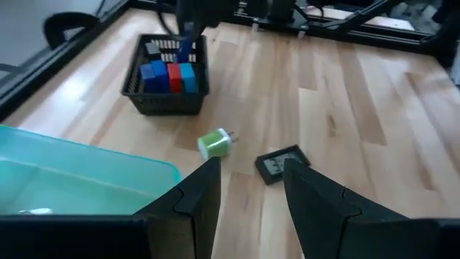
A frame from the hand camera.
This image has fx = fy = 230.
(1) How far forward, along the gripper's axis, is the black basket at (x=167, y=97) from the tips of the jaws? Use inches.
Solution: The black basket at (x=167, y=97): 8.1 inches.
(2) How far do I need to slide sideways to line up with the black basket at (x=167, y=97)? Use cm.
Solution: 9.6 centimeters to the left, roughly.
